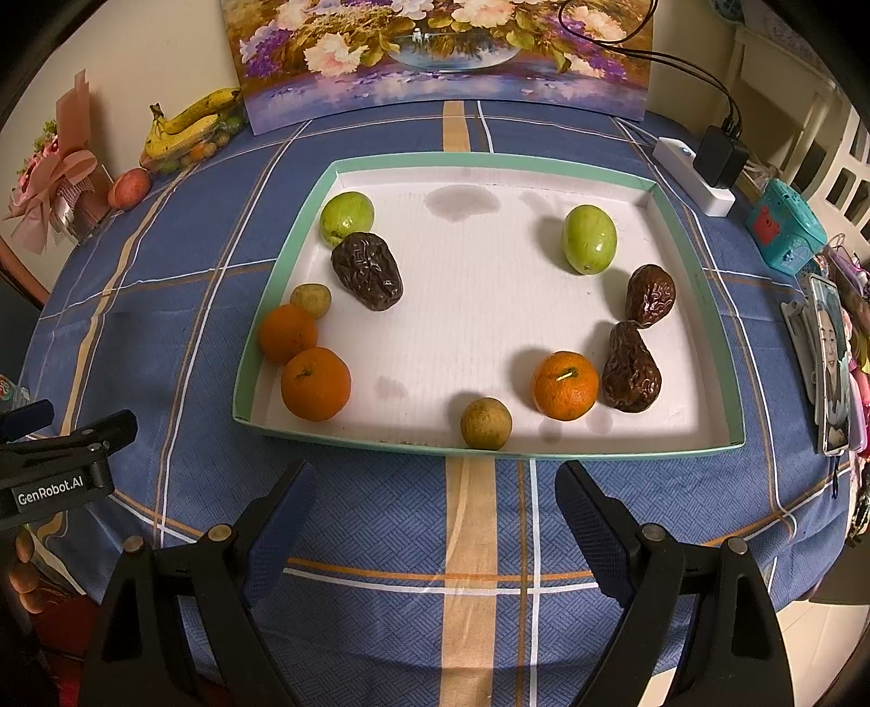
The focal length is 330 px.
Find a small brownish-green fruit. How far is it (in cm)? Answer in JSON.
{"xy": [484, 423], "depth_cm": 15.3}
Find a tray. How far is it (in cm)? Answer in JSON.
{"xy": [493, 298], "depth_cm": 20.4}
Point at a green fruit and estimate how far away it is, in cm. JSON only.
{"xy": [587, 229], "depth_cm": 18.1}
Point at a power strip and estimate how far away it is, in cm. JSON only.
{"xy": [675, 155], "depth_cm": 24.6}
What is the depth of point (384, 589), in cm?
14.2
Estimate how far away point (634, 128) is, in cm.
30.4
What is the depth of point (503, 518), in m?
0.155
